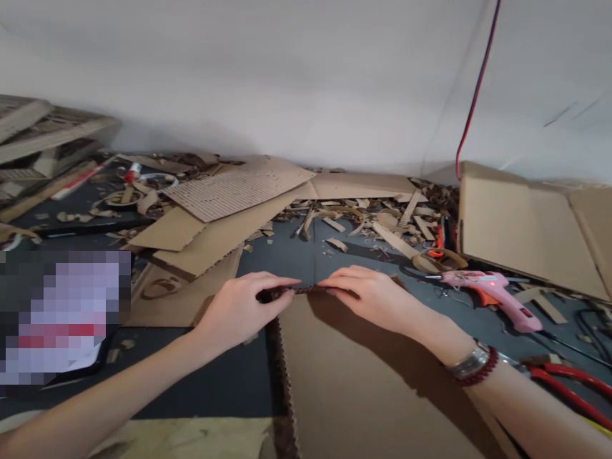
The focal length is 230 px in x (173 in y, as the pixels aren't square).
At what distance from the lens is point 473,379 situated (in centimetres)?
19.3

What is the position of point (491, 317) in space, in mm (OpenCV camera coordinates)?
(258, 162, 309)

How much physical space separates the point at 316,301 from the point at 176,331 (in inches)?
6.43

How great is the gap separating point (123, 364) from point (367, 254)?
336mm

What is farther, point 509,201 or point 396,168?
point 396,168

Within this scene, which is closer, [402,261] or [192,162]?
[402,261]

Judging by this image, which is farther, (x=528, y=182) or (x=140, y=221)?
(x=528, y=182)

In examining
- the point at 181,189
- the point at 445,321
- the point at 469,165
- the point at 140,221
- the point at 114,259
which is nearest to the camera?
the point at 445,321

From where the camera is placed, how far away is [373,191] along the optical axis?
19.53 inches

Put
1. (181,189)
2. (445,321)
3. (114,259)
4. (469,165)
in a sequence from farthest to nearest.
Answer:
1. (469,165)
2. (181,189)
3. (114,259)
4. (445,321)

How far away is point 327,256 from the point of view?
1.177ft

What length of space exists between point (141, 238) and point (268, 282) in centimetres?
20.4

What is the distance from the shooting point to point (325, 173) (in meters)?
0.53

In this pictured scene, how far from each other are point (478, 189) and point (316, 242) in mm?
371

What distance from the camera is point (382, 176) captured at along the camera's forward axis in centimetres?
56.6

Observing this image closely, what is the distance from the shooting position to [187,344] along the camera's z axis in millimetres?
209

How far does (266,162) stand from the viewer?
50.1 cm

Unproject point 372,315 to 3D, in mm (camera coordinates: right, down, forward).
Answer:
(71, 121, 239)

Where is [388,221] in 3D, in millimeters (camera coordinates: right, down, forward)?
(158, -21, 429)

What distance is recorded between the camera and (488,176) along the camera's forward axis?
1.630ft

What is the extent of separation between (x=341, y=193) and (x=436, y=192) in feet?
0.80

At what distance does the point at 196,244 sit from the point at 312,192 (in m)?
0.25

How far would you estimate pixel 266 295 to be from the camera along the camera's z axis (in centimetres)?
28.9
